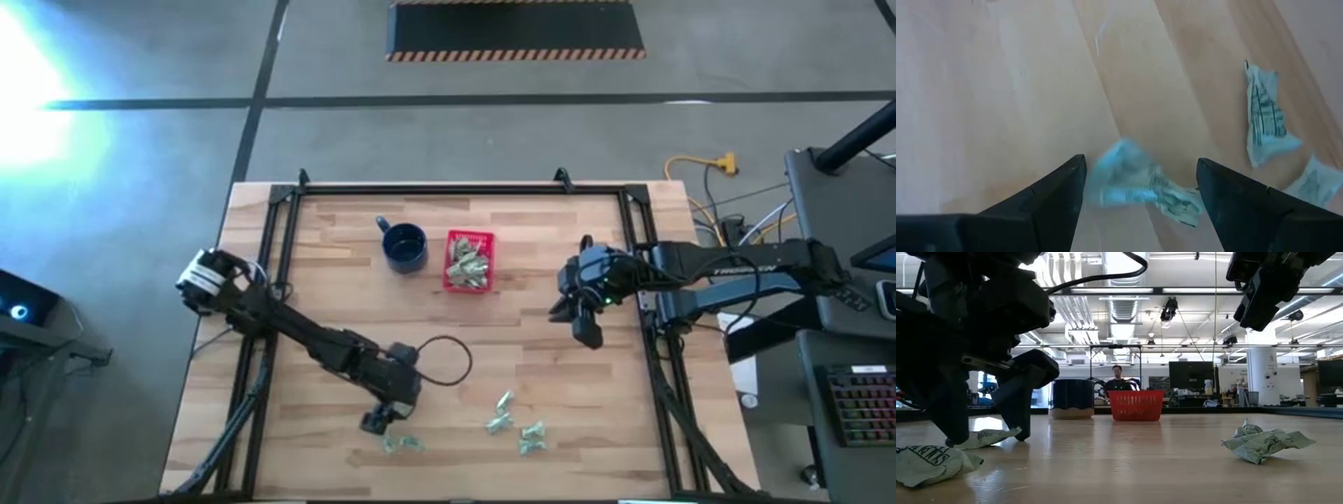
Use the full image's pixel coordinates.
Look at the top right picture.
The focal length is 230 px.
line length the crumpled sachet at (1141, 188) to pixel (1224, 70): 77 mm.
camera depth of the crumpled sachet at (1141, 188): 101 mm.
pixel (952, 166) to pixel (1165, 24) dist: 122 mm.
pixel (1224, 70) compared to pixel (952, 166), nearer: Pixel (952, 166).
